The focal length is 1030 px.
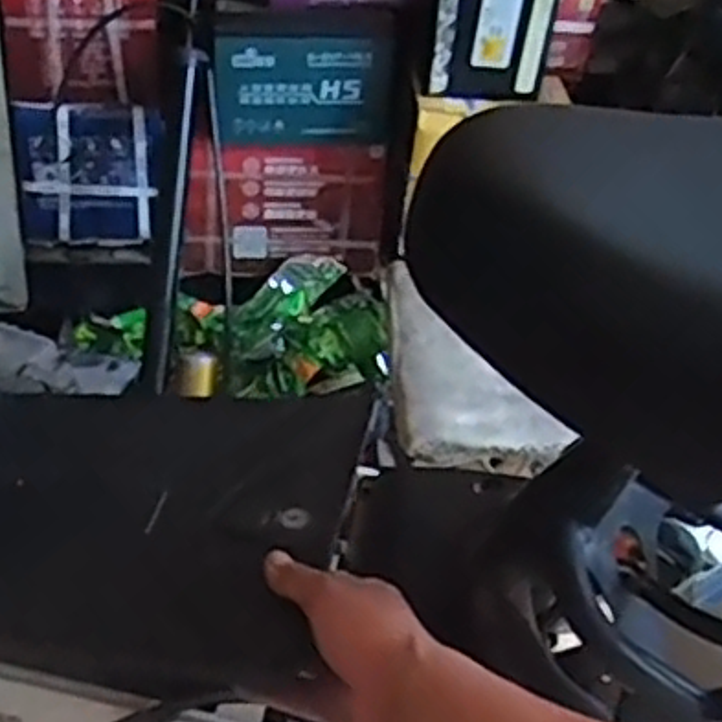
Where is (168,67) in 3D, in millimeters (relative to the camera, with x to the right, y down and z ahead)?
(-233, -355, 1218)

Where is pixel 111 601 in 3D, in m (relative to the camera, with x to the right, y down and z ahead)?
(-0.176, 0.169, 0.723)

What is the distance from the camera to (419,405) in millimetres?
970

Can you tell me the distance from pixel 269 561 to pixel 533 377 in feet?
0.822

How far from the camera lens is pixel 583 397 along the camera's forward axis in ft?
1.522

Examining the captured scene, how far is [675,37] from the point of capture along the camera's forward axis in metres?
1.328

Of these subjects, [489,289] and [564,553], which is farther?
[564,553]

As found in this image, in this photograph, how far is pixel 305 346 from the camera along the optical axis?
4.269 ft

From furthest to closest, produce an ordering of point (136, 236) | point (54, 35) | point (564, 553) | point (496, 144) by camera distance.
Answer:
point (136, 236)
point (54, 35)
point (564, 553)
point (496, 144)

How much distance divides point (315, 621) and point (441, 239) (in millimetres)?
253

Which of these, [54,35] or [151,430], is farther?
[54,35]

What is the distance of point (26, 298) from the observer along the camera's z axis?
138.6 cm

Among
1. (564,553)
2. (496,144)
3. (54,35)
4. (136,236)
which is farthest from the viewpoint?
(136,236)

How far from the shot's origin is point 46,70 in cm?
122.4

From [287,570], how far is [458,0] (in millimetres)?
736

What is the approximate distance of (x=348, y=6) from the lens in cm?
118.7

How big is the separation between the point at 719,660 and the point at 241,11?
0.873 meters

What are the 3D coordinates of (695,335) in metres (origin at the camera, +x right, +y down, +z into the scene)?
(0.137, -0.011, 0.431)

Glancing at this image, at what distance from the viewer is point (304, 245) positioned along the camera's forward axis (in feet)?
4.526

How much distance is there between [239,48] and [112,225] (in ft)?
1.015

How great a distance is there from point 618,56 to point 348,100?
0.346m

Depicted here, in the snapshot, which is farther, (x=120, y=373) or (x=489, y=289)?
(x=120, y=373)

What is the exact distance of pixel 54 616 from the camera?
2.381ft
